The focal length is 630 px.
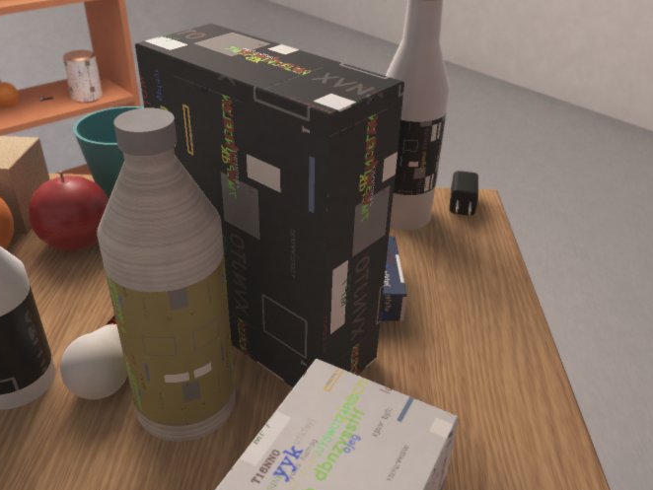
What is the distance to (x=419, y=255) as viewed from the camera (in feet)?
1.938

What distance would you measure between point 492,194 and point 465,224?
73 mm

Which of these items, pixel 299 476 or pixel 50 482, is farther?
pixel 50 482

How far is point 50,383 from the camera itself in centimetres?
44.6

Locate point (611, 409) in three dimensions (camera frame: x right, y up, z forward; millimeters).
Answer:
(653, -378, 1465)

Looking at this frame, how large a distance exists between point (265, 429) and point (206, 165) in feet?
0.706

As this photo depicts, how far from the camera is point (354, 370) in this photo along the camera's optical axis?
1.495 ft

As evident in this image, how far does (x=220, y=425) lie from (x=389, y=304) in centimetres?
16.4

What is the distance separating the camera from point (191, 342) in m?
0.367

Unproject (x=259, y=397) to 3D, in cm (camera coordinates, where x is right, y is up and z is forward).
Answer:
(-4.7, -10.8, 44.4)

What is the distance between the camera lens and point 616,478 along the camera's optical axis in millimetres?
1314

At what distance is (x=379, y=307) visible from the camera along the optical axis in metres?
0.445

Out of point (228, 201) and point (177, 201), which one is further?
point (228, 201)

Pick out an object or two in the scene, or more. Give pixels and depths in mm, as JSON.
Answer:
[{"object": "box", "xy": [286, 186], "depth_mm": 360}, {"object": "plug", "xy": [464, 193], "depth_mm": 637}, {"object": "bulb", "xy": [95, 364], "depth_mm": 412}]

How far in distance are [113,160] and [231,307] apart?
0.223m

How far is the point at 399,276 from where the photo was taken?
51.6 cm

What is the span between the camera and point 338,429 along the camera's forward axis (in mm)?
236

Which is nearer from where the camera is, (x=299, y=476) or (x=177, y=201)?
(x=299, y=476)
